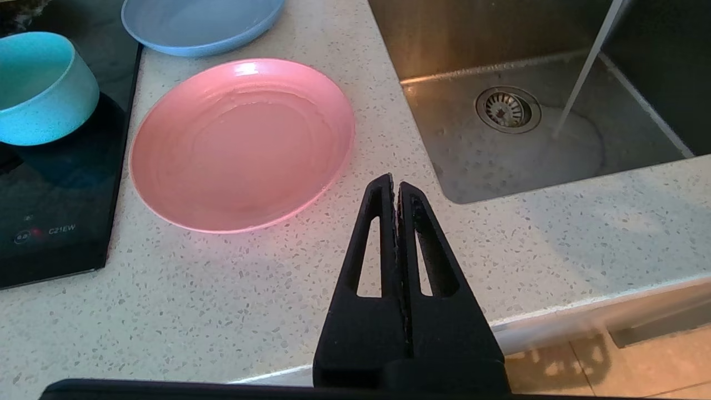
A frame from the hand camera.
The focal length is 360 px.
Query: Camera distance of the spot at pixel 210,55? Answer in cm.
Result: 43.9
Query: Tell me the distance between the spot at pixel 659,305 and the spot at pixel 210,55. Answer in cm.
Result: 54.2
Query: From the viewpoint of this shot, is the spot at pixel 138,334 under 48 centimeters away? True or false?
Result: true
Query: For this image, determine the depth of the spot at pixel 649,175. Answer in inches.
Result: 12.5
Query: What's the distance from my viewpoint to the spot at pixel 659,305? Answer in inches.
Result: 12.7
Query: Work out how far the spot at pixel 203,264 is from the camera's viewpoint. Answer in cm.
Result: 29.2
